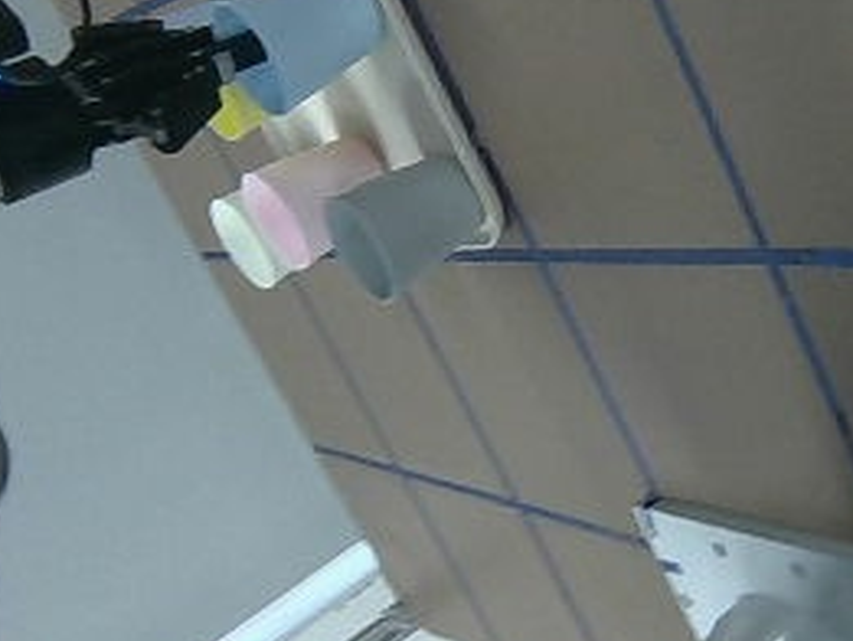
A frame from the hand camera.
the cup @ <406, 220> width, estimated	6 centimetres
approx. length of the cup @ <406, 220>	10 centimetres
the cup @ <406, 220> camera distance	95 centimetres
